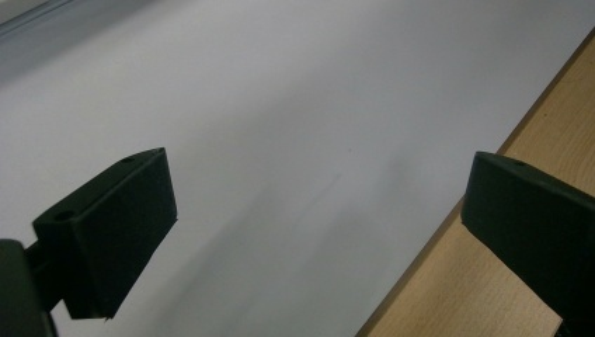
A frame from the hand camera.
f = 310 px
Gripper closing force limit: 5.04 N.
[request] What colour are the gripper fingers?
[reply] Black or very dark
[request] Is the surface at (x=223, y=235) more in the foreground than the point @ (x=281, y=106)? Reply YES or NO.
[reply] YES.
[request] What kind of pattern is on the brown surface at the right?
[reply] Woodgrain
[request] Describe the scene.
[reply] A smooth, pale surface fills most of the view, with nothing resting on it. It meets a wooden surface along a diagonal edge. Dark gripper fingers reach in from the left and right sides.
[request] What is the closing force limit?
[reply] The gripper closing force limit is 5.04 N.
